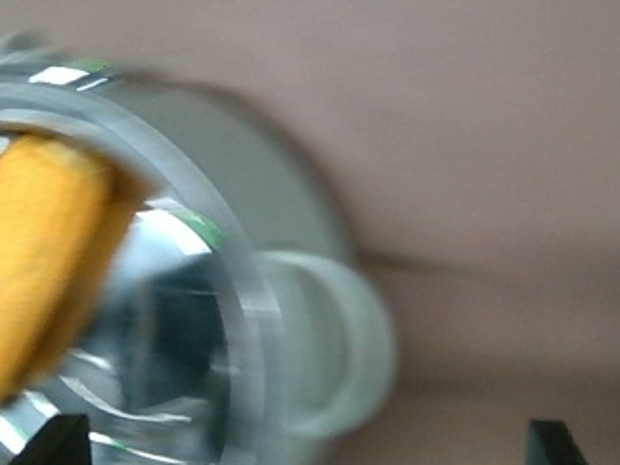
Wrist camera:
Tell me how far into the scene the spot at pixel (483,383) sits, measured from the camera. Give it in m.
0.389
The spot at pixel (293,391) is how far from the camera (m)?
0.284
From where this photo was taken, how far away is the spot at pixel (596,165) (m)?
0.358
